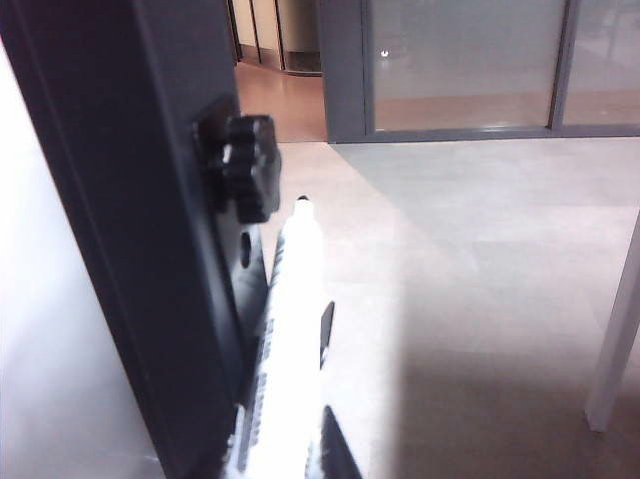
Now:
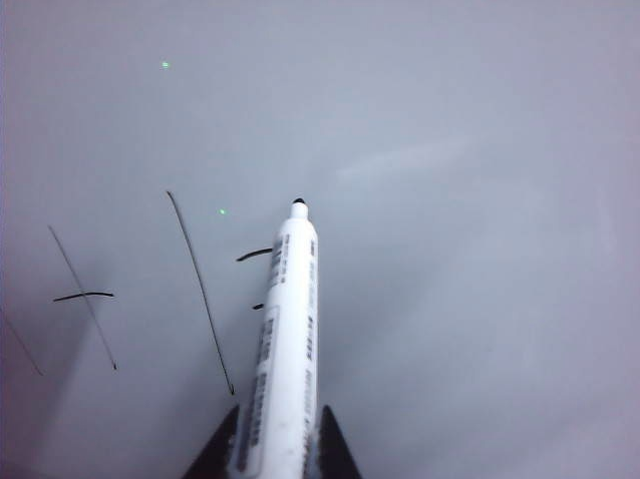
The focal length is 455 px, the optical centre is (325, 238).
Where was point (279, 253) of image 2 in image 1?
moved
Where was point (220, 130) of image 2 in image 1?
out of view
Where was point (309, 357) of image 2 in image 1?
moved
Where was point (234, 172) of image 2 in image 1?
out of view
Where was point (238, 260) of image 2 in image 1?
out of view
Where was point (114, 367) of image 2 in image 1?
out of view
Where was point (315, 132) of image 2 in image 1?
out of view
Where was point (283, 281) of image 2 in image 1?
moved
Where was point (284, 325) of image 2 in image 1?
moved
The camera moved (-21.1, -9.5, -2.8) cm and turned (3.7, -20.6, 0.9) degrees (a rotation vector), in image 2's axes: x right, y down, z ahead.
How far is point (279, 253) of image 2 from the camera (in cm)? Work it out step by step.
Match in image 1: it moved, so can't triangulate
Depth ≈ 13.1 cm
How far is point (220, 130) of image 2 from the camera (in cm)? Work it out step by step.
Match in image 1: out of view, so can't triangulate
Depth ≈ 18.9 cm
